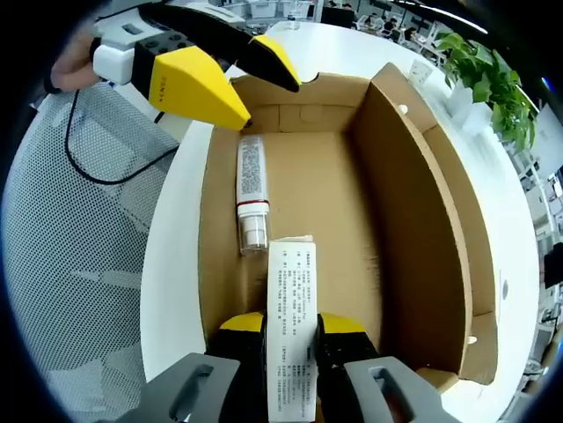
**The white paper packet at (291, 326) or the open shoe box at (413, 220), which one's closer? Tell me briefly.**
Should be the white paper packet.

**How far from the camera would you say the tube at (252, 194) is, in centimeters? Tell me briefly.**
15.7 cm, roughly.

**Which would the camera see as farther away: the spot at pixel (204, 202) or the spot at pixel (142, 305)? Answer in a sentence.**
My answer is the spot at pixel (142, 305).

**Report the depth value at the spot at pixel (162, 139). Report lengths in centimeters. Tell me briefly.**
Around 19.6 cm.

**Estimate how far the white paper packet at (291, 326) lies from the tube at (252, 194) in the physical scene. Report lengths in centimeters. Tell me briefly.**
roughly 11.0 cm

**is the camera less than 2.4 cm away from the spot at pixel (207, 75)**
no

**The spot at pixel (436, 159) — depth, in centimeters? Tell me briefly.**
Roughly 20.7 cm.

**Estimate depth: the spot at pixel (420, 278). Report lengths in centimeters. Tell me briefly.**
Maybe 12.1 cm.

